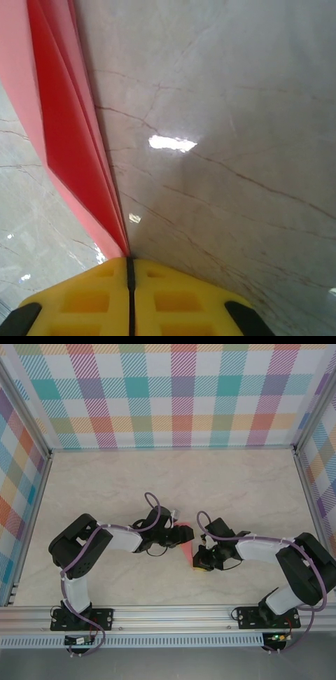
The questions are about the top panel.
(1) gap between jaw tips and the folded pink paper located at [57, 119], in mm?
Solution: Close to 56 mm.
